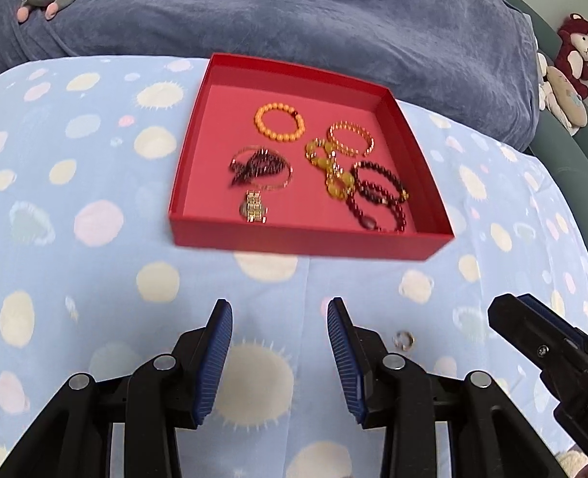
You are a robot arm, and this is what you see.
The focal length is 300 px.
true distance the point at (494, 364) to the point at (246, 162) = 0.34m
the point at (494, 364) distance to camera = 0.24m
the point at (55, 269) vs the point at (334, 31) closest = the point at (55, 269)
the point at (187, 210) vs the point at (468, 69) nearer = the point at (187, 210)
